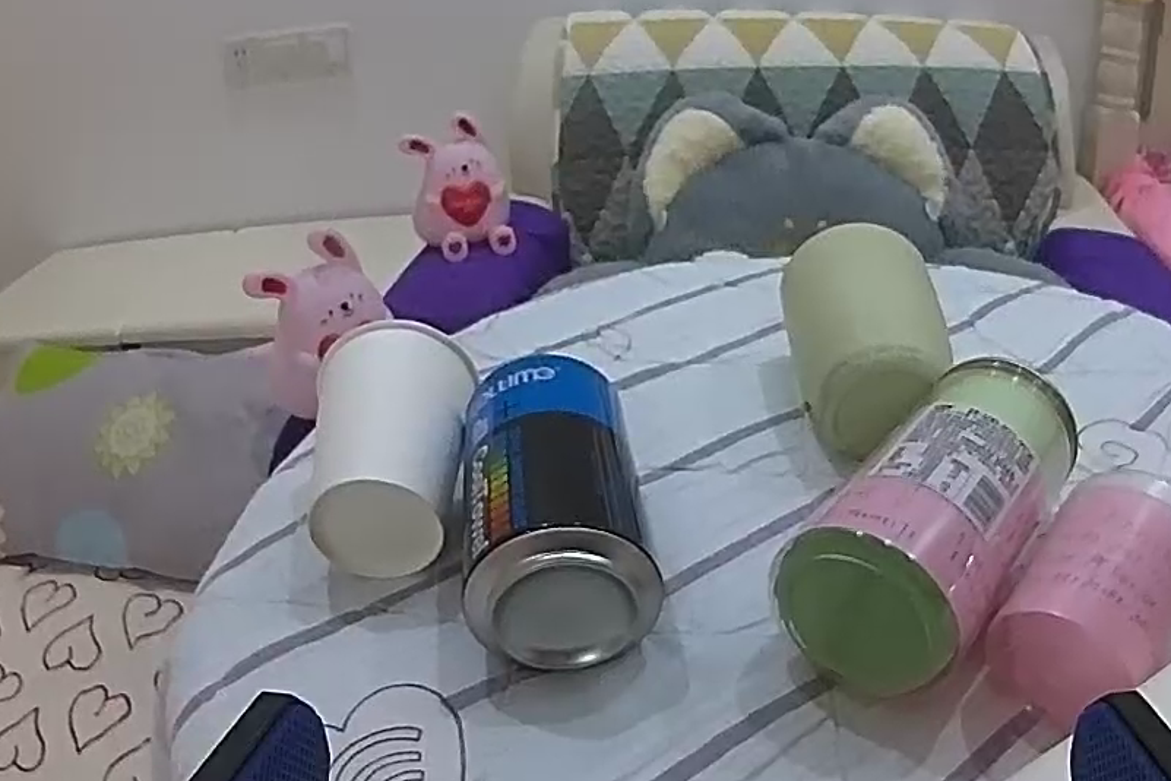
A gripper closing on the blue-capped dark can needs an opening of about 0.06m.
Looking at the sage-green cup at (x=855, y=293) and the white cup at (x=392, y=385), the one further back is the sage-green cup.
The distance between the lens and the pink cup at (x=1123, y=571) is 0.25m.
